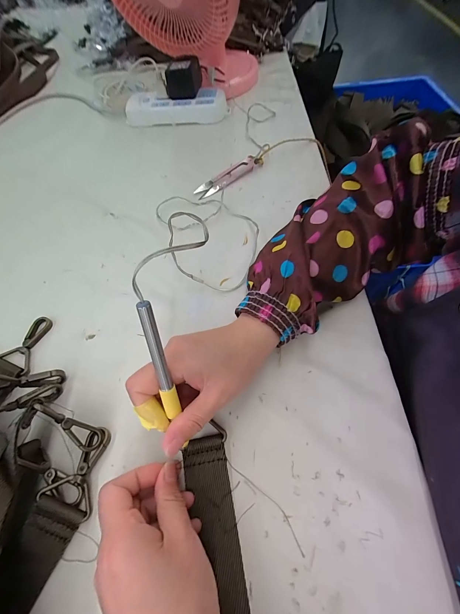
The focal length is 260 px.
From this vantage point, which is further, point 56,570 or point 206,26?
point 206,26

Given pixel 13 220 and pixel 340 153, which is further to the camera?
pixel 340 153

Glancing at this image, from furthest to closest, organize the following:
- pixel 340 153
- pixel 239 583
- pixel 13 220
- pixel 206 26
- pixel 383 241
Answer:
pixel 340 153
pixel 206 26
pixel 13 220
pixel 383 241
pixel 239 583

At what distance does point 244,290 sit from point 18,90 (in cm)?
86.5

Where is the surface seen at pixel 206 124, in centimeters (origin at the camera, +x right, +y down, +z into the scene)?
(-4.3, -34.2, 49.5)

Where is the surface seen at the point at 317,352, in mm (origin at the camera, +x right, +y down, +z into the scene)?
(85, 44, 258)

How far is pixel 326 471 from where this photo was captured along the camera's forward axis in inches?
8.35

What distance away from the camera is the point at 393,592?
176mm

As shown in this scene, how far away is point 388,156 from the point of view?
0.251 meters

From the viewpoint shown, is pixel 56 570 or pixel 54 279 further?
pixel 54 279

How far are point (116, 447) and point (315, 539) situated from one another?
176 mm

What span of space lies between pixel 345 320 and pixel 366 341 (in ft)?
0.089

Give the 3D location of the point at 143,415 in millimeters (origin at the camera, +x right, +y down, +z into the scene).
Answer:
(-62, 78, 188)

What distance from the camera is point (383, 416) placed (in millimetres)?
224

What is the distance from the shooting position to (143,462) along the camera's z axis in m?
0.229

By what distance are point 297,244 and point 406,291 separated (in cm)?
12.9

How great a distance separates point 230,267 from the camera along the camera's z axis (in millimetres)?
325

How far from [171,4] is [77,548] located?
2.353 ft

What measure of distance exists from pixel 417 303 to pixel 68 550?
35.6 cm

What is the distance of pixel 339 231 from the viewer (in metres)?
0.252

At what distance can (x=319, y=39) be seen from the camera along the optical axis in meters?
1.107

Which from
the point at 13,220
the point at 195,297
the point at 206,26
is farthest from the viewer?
the point at 206,26

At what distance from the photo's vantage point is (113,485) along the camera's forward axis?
0.594 feet
